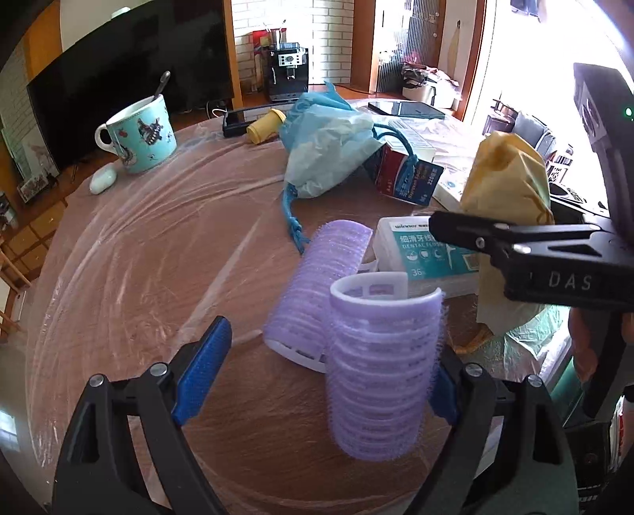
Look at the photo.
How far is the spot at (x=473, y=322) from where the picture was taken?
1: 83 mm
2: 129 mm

2

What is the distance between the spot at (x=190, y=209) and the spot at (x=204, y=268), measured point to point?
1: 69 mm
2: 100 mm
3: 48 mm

1

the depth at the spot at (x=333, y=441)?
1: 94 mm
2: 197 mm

1

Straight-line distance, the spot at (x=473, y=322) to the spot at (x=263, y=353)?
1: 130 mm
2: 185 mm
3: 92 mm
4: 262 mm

1

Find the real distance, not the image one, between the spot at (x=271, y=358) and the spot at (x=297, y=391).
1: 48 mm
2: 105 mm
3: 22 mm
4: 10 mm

3

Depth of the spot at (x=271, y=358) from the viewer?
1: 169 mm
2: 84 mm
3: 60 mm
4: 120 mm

4

